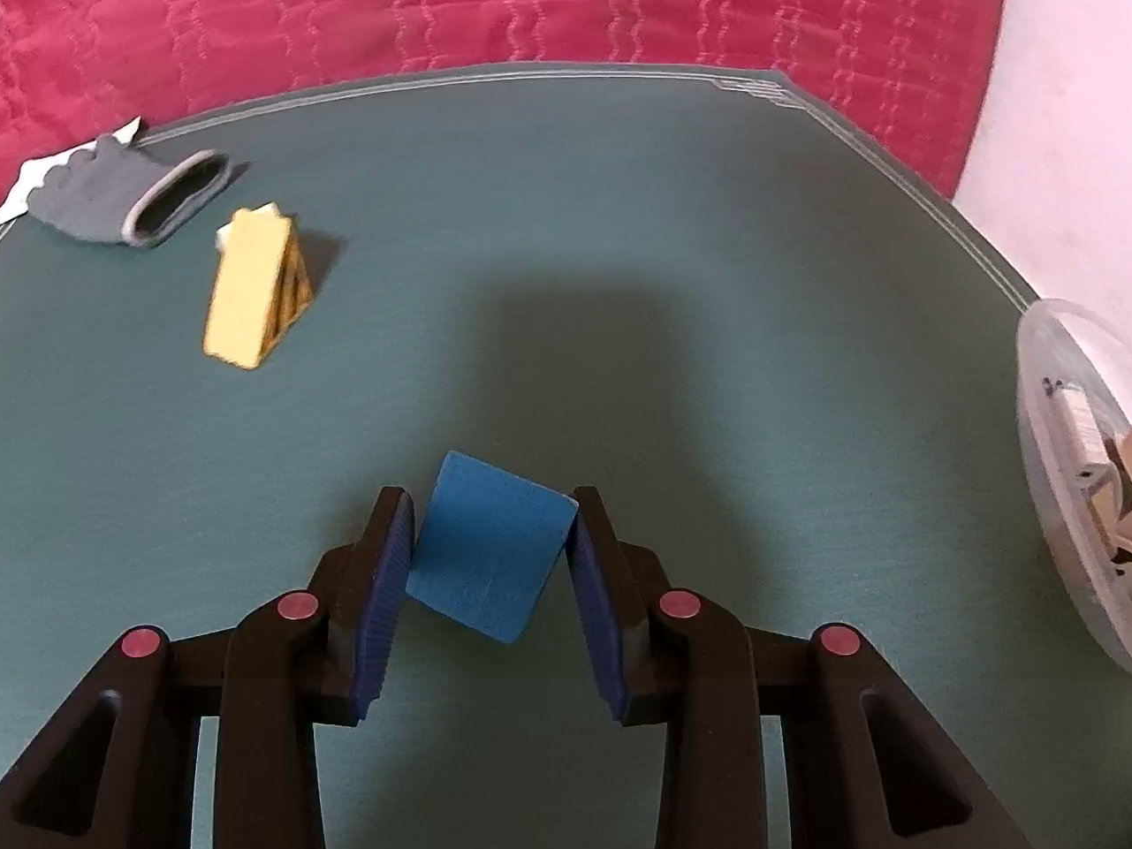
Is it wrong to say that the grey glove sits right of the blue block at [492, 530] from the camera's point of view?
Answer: yes
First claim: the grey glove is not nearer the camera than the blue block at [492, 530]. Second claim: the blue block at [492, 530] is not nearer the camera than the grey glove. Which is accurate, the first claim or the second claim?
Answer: the first claim
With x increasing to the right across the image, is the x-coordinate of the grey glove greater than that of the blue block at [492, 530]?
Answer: no
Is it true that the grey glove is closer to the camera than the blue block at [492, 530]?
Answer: no
